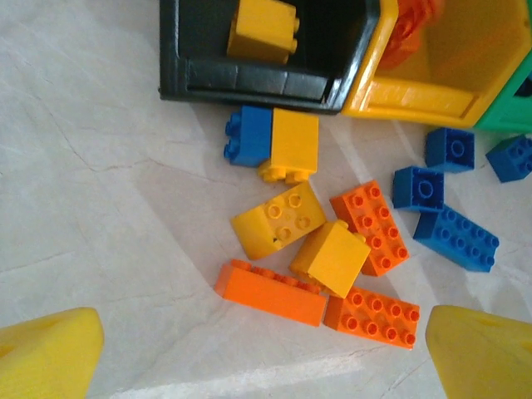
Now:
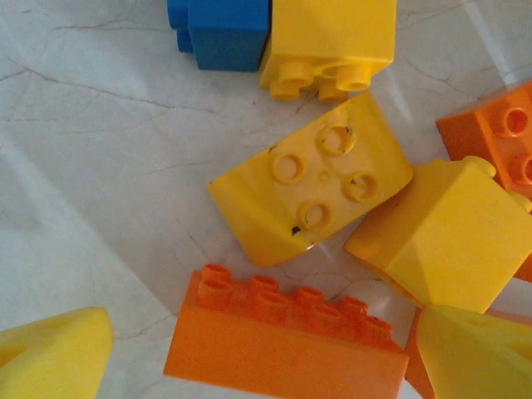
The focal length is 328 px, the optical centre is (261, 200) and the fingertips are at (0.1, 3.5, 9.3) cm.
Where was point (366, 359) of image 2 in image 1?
[308, 297]
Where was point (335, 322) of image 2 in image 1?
[294, 282]
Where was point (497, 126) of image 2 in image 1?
[351, 202]
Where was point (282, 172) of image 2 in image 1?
[271, 213]
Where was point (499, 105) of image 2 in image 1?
[351, 194]
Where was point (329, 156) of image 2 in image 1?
[290, 208]
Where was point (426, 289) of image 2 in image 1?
[324, 279]
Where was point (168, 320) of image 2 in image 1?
[207, 289]
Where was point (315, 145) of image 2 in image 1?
[285, 202]
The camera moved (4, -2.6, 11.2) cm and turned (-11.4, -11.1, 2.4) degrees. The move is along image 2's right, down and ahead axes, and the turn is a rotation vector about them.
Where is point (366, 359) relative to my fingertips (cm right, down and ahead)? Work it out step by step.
Match in image 1: (308, 297)
Lens distortion: small
Corrected for the turn = (308, 297) rotated by (11.4, 11.1, -2.4) degrees = (375, 229)
Disparity in y = 229 - 359 = -130 px
Pixels from centre = 229 - 200 = 29 px
Depth = (focal length × move down - pixels from centre × move ahead) / disparity = (328 × (-2.6) - 29 × 11.2) / (-130) = (-852.8 - 324.8) / (-130) = -1177.6 / (-130) = 9.1 cm
Right of the camera = (x - centre x) × depth / focal length = (366 - 261) × 9.1 / 328 = 2.9 cm
Down from the camera = (y - centre y) × depth / focal length = (359 - 200) × 9.1 / 328 = 4.4 cm
Offset = (right, down, depth) - fingertips = (2.9, 4.4, 9.1) - (0.1, 3.5, 9.3) = (2.8, 0.9, -0.2) cm
Between the fingers? maybe
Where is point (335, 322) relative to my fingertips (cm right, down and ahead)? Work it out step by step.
Match in image 1: (294, 282)
Lens distortion: small
Corrected for the turn = (294, 282) rotated by (11.4, 11.1, -2.4) degrees = (361, 214)
Disparity in y = 214 - 322 = -108 px
Pixels from centre = 214 - 200 = 14 px
Depth = (focal length × move down - pixels from centre × move ahead) / disparity = (328 × (-2.6) - 14 × 11.2) / (-108) = (-852.8 - 156.8) / (-108) = -1009.6 / (-108) = 9.3 cm
Right of the camera = (x - centre x) × depth / focal length = (335 - 261) × 9.3 / 328 = 2.1 cm
Down from the camera = (y - centre y) × depth / focal length = (322 - 200) × 9.3 / 328 = 3.5 cm
Offset = (right, down, depth) - fingertips = (2.1, 3.5, 9.3) - (0.1, 3.5, 9.3) = (2.0, 0.0, 0.0) cm
Between the fingers? maybe
